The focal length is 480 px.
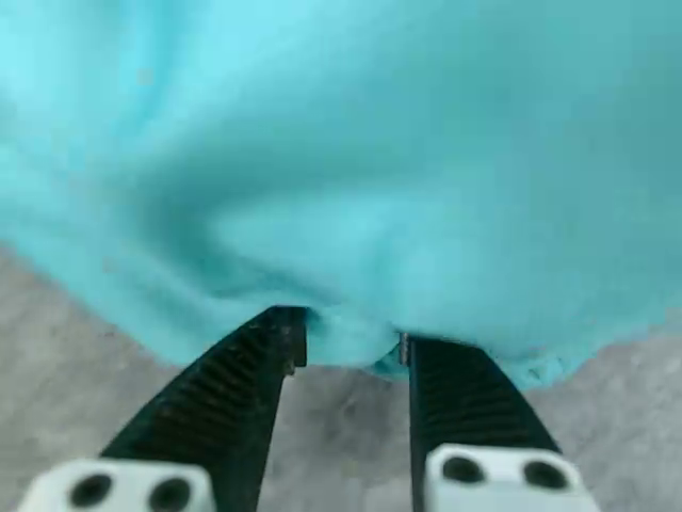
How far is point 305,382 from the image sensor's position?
136 millimetres

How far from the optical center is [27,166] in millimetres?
108

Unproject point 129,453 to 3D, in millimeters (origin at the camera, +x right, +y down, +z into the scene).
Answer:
(-34, 34, 80)

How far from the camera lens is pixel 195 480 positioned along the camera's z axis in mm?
73

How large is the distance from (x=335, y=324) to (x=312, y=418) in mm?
34

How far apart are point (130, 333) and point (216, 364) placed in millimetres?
37

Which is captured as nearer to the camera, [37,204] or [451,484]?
[451,484]

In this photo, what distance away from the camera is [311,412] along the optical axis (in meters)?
0.140

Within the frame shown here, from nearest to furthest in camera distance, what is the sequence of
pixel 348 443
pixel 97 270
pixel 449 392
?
pixel 449 392 < pixel 97 270 < pixel 348 443

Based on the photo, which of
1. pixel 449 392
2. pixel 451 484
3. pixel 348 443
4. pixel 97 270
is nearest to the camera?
pixel 451 484

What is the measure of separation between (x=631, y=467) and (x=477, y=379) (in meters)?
0.098

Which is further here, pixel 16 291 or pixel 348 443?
pixel 348 443

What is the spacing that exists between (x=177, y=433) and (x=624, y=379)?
126mm

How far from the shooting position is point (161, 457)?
81 mm

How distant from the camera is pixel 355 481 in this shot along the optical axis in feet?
0.493

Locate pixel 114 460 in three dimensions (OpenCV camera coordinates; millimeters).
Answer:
(-36, 34, 78)

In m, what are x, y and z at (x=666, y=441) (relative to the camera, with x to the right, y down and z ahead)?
(0.105, 0.061, 0.153)

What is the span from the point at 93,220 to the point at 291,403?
0.235 feet

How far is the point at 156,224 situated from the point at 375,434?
87 millimetres

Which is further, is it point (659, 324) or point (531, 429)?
point (659, 324)

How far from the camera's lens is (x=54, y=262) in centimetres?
11.8

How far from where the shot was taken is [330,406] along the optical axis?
14.0 cm

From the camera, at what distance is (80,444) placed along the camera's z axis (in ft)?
0.464
